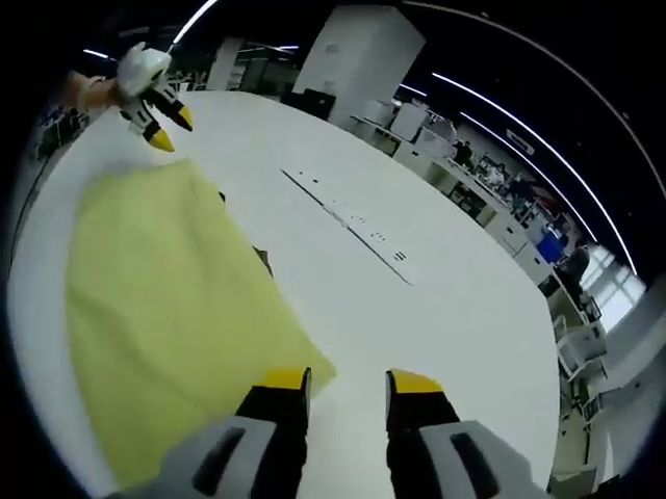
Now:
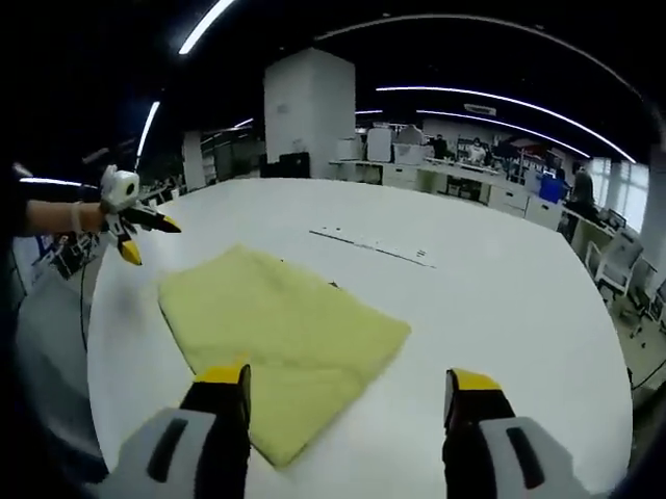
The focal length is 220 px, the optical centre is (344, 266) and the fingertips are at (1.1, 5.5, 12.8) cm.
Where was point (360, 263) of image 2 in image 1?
[317, 237]
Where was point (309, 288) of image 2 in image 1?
[227, 252]
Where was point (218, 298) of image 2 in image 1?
[125, 226]
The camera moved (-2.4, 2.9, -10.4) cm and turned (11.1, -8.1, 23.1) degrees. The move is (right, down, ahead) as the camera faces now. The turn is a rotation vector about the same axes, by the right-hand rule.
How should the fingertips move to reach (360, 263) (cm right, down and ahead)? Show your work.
Match in image 1: (317, 237)
Lens distortion: small
Without the rotation = (317, 237) rotated by (-11.1, 8.1, -23.1) degrees = (347, 285)
Parallax in y = 285 − 263 = 22 px
Pixels from centre = 285 − 266 = 19 px
Depth = (focal length × move down − pixels from centre × move ahead) ÷ parallax = (220 × 2.9 − 19 × (-10.4)) ÷ 22 = (638 − (-197.6)) ÷ 22 = 835.6 ÷ 22 = 38.0 cm
Right of the camera = (x − centre x) × depth ÷ focal length = (360 − 344) × 38.0 ÷ 220 = 2.8 cm
Down from the camera = (y − centre y) × depth ÷ focal length = (263 − 266) × 38.0 ÷ 220 = -0.5 cm
From the fingertips = (right, down, depth) − fingertips = (2.8, -0.5, 38.0) − (1.1, 5.5, 12.8) = (1.7, -6.0, 25.2) cm
Between the fingers? no
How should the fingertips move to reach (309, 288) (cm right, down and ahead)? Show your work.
Match in image 1: (227, 252)
Lens distortion: small
Without the rotation = (227, 252) rotated by (-11.1, 8.1, -23.1) degrees = (273, 333)
Parallax in y = 333 − 288 = 45 px
Pixels from centre = 333 − 266 = 67 px
Depth = (focal length × move down − pixels from centre × move ahead) ÷ parallax = (220 × 2.9 − 67 × (-10.4)) ÷ 45 = (638 − (-696.8)) ÷ 45 = 1334.8 ÷ 45 = 29.7 cm
Right of the camera = (x − centre x) × depth ÷ focal length = (309 − 344) × 29.7 ÷ 220 = -4.7 cm
Down from the camera = (y − centre y) × depth ÷ focal length = (288 − 266) × 29.7 ÷ 220 = 3.0 cm
From the fingertips = (right, down, depth) − fingertips = (-4.7, 3.0, 29.7) − (1.1, 5.5, 12.8) = (-5.8, -2.5, 16.9) cm
Between the fingers? no
